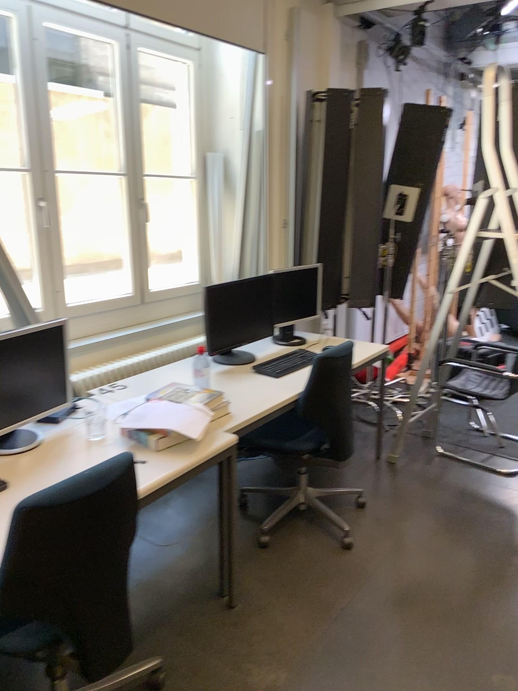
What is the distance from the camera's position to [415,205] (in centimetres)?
402

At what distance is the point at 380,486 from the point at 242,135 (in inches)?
90.9

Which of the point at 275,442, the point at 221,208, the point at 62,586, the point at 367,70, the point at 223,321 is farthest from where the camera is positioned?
the point at 367,70

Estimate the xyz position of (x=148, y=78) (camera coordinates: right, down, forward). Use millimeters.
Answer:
(-736, -1745, 3855)

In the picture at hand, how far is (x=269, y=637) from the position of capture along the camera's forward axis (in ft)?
7.00

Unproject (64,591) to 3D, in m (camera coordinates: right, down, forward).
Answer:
(-0.47, 0.61, 1.39)

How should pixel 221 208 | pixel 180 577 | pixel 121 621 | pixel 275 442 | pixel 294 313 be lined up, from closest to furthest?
pixel 121 621, pixel 180 577, pixel 275 442, pixel 294 313, pixel 221 208

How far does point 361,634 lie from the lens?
2148mm

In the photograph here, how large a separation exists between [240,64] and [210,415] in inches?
96.0

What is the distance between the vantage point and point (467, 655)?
2055mm

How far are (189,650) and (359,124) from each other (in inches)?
117

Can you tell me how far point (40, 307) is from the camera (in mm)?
2988

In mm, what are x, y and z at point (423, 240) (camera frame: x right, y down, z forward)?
(1196, -705, 4141)

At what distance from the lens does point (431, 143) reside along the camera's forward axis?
3908 millimetres

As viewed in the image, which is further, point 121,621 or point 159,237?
point 159,237

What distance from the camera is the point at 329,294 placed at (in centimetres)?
371

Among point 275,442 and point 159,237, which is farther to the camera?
point 159,237

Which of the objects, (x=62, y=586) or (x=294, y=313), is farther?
(x=294, y=313)

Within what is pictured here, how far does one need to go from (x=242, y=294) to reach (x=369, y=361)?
40.3 inches

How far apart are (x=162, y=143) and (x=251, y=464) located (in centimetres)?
231

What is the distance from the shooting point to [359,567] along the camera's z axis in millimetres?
2543

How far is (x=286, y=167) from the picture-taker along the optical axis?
3.71 meters

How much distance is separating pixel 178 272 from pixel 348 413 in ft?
5.96
